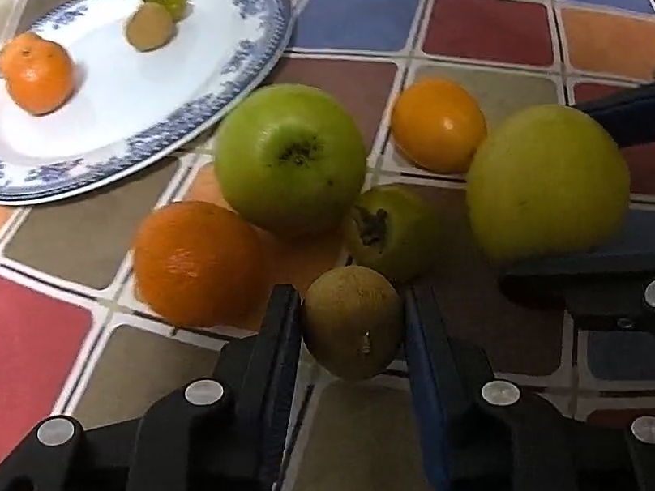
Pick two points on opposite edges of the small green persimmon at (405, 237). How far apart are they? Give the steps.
Actual size ≈ 2.9 cm
Endpoints: (351, 212), (437, 252)
Apparent size = √((437 - 351)² + (252 - 212)²) = 95 px
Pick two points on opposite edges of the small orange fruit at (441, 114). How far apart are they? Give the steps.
Actual size ≈ 3.5 cm
Endpoints: (421, 169), (455, 81)
Apparent size = √((455 - 421)² + (169 - 81)²) = 94 px
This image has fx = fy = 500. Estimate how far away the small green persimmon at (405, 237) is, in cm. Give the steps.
Depth = focal length × actual size / apparent size = 500 × 2.9 / 95 = 15.3 cm
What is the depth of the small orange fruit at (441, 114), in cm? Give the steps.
Depth = focal length × actual size / apparent size = 500 × 3.5 / 94 = 18.6 cm
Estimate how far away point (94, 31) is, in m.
0.296
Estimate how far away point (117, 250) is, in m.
0.175
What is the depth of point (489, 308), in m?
0.148
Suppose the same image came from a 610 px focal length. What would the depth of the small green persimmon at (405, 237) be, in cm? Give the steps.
Depth = focal length × actual size / apparent size = 610 × 2.9 / 95 = 18.6 cm
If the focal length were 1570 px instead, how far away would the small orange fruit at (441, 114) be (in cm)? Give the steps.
Depth = focal length × actual size / apparent size = 1570 × 3.5 / 94 = 58.5 cm
